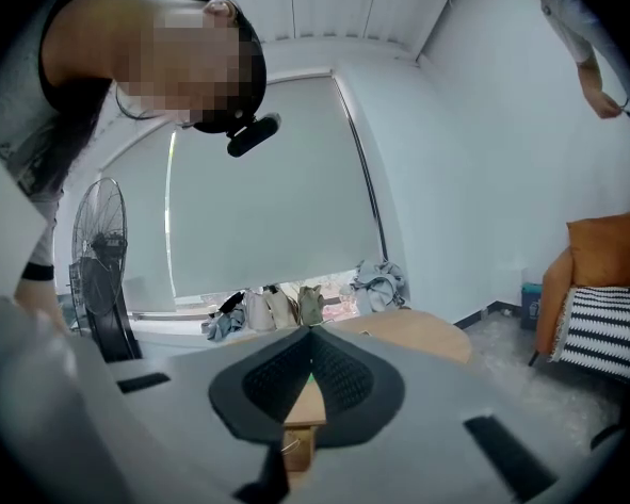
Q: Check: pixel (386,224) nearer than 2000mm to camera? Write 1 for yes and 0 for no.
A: 1
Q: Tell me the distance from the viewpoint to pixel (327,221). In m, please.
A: Approximately 1.182m
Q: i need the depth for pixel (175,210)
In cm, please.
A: Approximately 113.1cm
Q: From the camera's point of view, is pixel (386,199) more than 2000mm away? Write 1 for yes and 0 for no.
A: 0
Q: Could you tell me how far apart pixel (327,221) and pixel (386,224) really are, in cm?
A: Approximately 43.4cm
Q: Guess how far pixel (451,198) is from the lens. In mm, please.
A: Approximately 953mm
